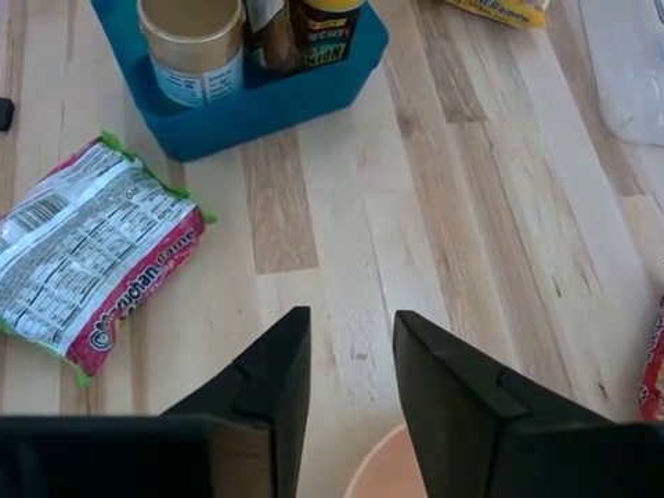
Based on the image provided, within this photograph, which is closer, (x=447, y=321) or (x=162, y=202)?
(x=162, y=202)

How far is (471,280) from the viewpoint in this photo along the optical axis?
1.127 feet

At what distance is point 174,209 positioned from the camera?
0.285 meters

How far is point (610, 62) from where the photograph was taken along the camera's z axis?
0.449m

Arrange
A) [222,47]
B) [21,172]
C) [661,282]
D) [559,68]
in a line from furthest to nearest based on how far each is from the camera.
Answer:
[559,68], [661,282], [21,172], [222,47]

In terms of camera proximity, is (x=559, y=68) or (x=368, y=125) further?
(x=559, y=68)

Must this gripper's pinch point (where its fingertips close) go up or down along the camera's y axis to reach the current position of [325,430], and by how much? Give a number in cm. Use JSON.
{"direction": "down", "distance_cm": 9.9}

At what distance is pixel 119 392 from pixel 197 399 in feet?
0.835

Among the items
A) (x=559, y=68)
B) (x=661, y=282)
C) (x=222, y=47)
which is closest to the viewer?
(x=222, y=47)

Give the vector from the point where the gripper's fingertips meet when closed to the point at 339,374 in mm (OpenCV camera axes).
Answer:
(-1, 66, 194)

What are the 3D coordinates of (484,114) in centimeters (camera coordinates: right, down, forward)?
(13.5, -11.9, 40.2)

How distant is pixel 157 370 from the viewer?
0.286 metres

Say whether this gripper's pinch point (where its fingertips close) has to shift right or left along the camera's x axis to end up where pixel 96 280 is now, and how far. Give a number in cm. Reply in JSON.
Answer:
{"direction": "left", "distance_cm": 14.5}

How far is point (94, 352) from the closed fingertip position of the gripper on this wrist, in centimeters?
20.4

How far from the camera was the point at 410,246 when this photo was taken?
1.133 ft

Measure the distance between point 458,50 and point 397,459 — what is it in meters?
0.360

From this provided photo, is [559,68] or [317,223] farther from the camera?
[559,68]

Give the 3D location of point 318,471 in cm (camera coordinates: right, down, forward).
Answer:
(-0.9, 14.0, 28.1)

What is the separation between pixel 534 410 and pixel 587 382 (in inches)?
12.60

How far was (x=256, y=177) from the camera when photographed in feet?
1.132

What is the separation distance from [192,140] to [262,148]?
6.0cm

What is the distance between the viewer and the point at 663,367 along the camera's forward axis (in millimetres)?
314

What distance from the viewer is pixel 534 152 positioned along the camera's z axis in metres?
0.396

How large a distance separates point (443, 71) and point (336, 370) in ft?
0.932

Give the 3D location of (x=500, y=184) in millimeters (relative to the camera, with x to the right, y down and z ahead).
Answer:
(139, -53, 378)

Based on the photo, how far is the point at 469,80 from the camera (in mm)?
413

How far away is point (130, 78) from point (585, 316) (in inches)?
14.42
